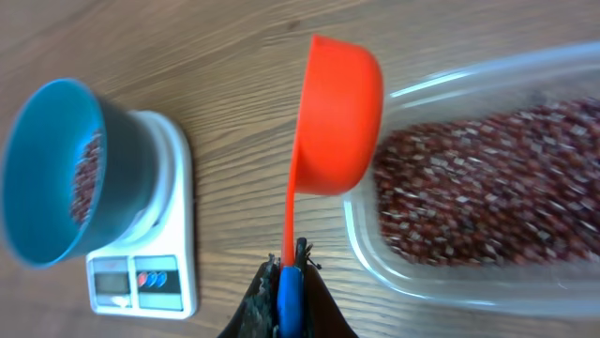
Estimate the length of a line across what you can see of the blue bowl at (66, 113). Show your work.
Actual size ~ 16.5 cm
Edges: (17, 256), (117, 108)
Apparent size = sqrt((117 - 17)**2 + (256 - 108)**2) = 179 px
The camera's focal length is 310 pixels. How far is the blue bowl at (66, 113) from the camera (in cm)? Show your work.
Depth = focal length * actual size / apparent size = 310 * 16.5 / 179 = 28.6 cm
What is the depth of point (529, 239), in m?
0.17
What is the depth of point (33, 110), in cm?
30.3
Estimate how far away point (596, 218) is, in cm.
16.2
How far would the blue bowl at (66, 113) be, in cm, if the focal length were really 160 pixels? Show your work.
Depth = focal length * actual size / apparent size = 160 * 16.5 / 179 = 14.7 cm
